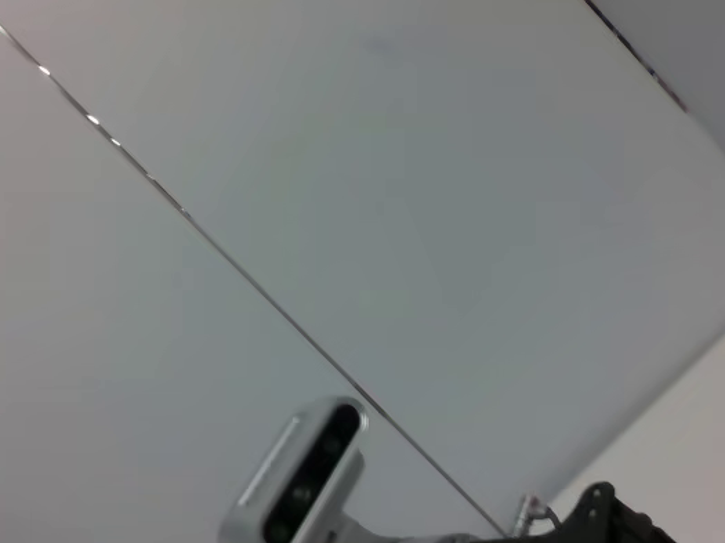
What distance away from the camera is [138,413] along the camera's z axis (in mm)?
774

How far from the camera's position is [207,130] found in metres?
0.765

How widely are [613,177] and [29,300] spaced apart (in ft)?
1.818

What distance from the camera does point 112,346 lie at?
0.767 metres

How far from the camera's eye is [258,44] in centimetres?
76.6

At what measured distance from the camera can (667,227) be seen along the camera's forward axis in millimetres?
811

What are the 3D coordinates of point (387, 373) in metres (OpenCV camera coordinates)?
(0.024, 0.097, 0.792)

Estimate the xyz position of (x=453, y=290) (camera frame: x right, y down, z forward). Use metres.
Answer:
(0.087, 0.018, 0.794)

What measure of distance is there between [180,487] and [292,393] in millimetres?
135

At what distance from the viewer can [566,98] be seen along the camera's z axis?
796 mm

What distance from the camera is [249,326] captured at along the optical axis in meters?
0.777

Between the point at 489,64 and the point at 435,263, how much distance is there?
0.636 ft

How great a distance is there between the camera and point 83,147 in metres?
0.755

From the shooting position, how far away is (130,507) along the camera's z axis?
2.563ft

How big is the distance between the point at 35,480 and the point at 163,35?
419 millimetres

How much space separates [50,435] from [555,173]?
528mm

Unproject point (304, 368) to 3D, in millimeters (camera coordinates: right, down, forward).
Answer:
(-54, 91, 784)

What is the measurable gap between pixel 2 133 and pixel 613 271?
57.7 centimetres
